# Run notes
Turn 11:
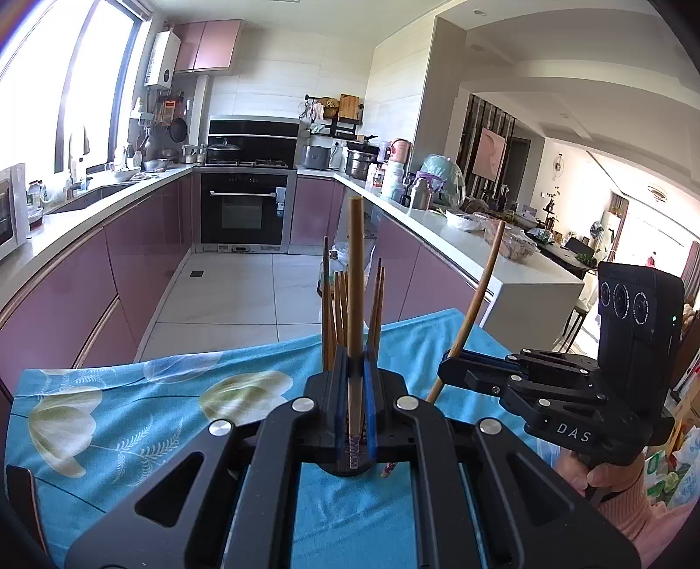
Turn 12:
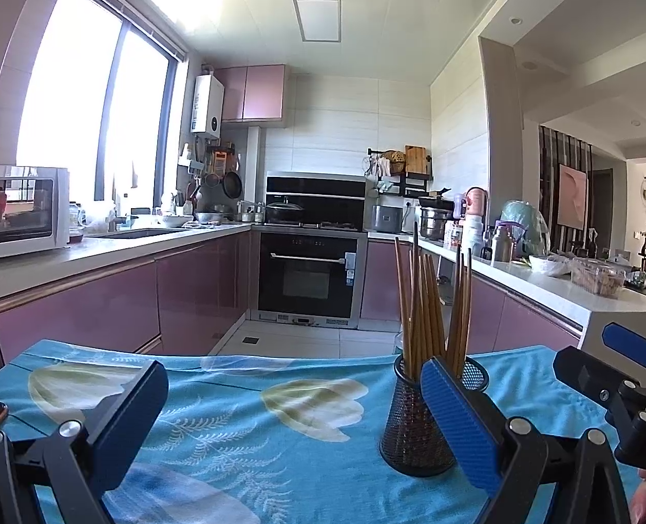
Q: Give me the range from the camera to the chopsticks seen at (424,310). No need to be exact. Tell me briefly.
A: It's about 0.3m away.
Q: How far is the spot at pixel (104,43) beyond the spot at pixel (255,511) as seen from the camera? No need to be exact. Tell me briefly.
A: That's about 1.0m.
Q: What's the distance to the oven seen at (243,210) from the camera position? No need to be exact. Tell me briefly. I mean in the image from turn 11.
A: I'd say 2.1m.
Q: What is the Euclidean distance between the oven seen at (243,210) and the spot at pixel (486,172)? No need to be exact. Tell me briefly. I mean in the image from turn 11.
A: Straight line: 3.2m.
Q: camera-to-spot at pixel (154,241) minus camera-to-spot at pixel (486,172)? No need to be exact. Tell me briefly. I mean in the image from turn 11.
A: That's about -2.0m.
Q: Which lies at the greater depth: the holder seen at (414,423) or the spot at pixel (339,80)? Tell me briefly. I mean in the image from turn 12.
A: I think the spot at pixel (339,80).
